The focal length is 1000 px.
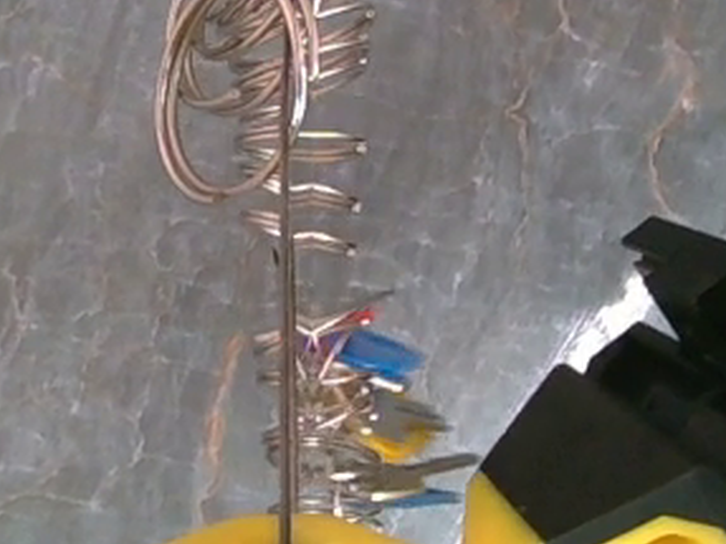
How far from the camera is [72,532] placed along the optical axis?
0.40 metres

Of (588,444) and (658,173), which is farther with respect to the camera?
(658,173)

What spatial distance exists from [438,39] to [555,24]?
2.16 inches

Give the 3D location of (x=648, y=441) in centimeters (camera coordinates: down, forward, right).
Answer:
(3.3, 20.7, 5.6)

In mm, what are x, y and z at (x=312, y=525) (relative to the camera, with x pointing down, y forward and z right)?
(22, 89, -5)

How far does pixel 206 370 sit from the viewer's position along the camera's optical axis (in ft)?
1.35

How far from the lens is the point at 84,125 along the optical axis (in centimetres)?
40.5

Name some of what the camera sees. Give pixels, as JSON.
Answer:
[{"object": "keyring", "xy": [264, 77]}]

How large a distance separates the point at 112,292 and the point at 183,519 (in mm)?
96

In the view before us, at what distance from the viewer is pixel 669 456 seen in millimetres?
201

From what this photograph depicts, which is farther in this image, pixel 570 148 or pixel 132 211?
pixel 570 148

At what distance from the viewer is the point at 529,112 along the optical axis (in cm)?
44.6

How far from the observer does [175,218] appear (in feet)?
1.35

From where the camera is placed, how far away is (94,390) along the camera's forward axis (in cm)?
40.1

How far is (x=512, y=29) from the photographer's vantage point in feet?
1.46

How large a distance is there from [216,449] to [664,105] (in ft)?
0.82

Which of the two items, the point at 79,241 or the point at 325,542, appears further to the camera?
the point at 79,241

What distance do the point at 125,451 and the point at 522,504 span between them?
229 millimetres
